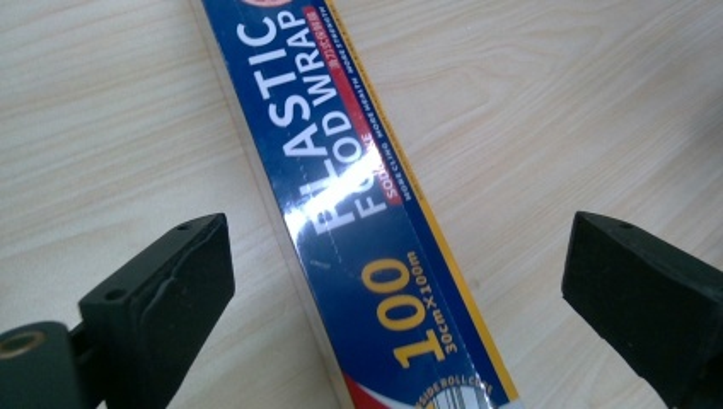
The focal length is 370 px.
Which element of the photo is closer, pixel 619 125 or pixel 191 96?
pixel 191 96

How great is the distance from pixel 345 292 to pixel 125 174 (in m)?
0.115

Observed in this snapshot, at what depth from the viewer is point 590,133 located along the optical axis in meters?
0.233

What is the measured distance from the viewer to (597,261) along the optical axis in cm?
8.2

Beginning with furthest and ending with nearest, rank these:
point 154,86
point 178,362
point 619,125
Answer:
point 619,125 → point 154,86 → point 178,362

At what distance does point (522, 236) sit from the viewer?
20.0cm

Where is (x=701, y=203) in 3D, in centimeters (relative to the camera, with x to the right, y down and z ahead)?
(22.1, -0.1, 23.9)

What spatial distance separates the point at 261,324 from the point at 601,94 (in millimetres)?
253

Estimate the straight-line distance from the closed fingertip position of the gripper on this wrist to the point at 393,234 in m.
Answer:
0.008

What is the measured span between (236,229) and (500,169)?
14.5 cm

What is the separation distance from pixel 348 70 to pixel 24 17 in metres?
0.158

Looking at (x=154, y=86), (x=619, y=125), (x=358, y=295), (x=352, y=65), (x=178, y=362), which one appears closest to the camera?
(x=178, y=362)

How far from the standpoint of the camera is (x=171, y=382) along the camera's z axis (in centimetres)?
6.8

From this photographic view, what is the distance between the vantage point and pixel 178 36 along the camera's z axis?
0.608 feet

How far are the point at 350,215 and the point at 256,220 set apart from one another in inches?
2.55

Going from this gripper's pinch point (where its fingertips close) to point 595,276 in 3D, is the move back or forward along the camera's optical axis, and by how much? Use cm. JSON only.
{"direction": "back", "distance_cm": 3.0}

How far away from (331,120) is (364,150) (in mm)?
16

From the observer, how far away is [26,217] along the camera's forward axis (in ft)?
0.481

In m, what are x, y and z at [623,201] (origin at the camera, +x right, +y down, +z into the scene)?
(0.159, -0.002, 0.224)

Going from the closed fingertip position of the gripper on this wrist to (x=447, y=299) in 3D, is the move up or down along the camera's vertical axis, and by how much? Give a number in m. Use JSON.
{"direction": "down", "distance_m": 0.023}

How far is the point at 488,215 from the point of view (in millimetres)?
198

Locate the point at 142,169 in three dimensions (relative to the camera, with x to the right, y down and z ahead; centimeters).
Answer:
(-9.7, -1.6, 16.3)

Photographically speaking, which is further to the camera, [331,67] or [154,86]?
[154,86]

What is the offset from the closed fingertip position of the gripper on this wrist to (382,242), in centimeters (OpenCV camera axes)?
(-0.3, 0.5, 0.7)

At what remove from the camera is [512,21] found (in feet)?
0.802

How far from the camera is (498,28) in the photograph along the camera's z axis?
9.46 inches
